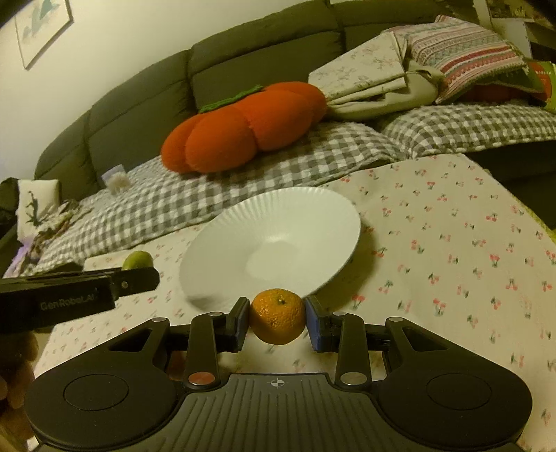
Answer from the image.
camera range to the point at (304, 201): 33 cm
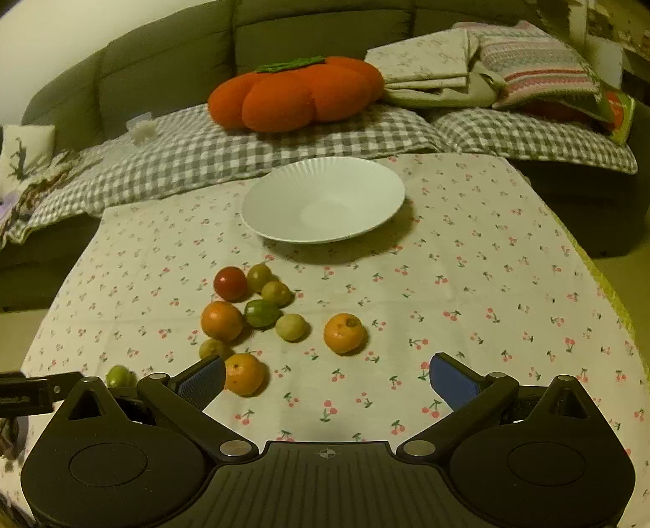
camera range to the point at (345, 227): 39 cm
